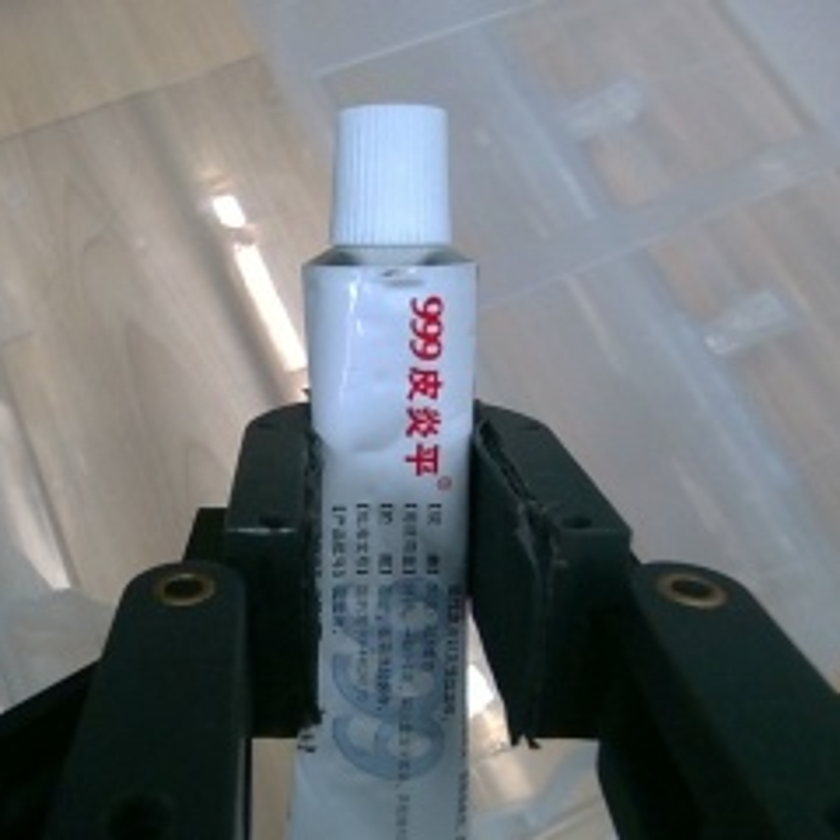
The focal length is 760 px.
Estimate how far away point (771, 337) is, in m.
0.31
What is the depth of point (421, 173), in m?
0.09
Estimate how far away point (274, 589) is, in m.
0.08
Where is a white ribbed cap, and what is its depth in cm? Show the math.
Position in the image: (390, 134)
Endpoints: (392, 106), (392, 243)
Span in pixels = 243 − 106 = 137 px
Real span ≈ 1.7 cm
Distance from the camera = focal length × real span ÷ span in pixels = 760 × 1.7 ÷ 137 = 9.4 cm
